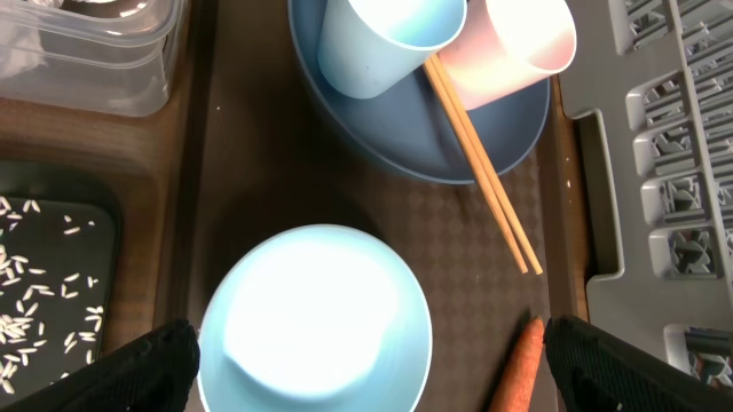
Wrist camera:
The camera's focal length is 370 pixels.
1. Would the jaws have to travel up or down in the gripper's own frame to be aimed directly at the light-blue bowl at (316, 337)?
down
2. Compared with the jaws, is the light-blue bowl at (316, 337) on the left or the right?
left
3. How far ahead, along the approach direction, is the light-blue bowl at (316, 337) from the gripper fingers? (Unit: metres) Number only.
0.095
